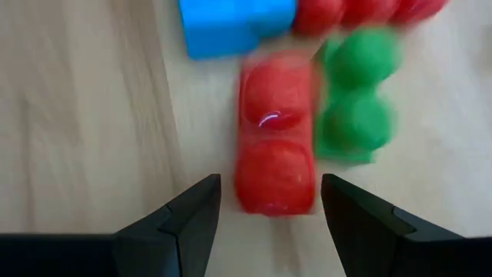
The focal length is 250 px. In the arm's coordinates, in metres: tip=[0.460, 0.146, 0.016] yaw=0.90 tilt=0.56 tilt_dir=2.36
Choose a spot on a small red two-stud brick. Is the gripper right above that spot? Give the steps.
Small red two-stud brick: at (276, 131)
Going straight down, the gripper lands at: (271, 181)
Gap right in the image ≈ 0.001 m
Gap up in the image ≈ 0.021 m
Image right, in the arm's axes = (cos(yaw), sin(yaw)) = (cos(0.90), sin(0.90)) = (0.622, 0.783)
Image up, in the arm's axes = (-sin(yaw), cos(yaw)) = (-0.783, 0.622)
Move = gap right × image right + gap up × image up = 0.001 × (0.622, 0.783) + 0.021 × (-0.783, 0.622) = (-0.016, 0.014) m
Goal = tip + move = (0.460, 0.146) + (-0.016, 0.014) = (0.444, 0.160) m
Distance to move = √((-0.016)² + 0.014²) = 0.021 m
Lined up (within 0.02 m)? 0.021 ≥ 0.02, so no
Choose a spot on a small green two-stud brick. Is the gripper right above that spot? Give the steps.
Small green two-stud brick: at (354, 101)
Going straight down, the gripper lands at: (271, 181)
Gap right in the image ≈ 0.034 m
Gap up in the image ≈ 0.033 m
Image right, in the arm's axes = (cos(yaw), sin(yaw)) = (cos(0.90), sin(0.90)) = (0.622, 0.783)
Image up, in the arm's axes = (-sin(yaw), cos(yaw)) = (-0.783, 0.622)
Move = gap right × image right + gap up × image up = 0.034 × (0.622, 0.783) + 0.033 × (-0.783, 0.622) = (-0.005, 0.047) m
Goal = tip + move = (0.460, 0.146) + (-0.005, 0.047) = (0.455, 0.193) m
Distance to move = √((-0.005)² + 0.047²) = 0.047 m
Lined up (within 0.02 m)? 0.047 ≥ 0.02, so no
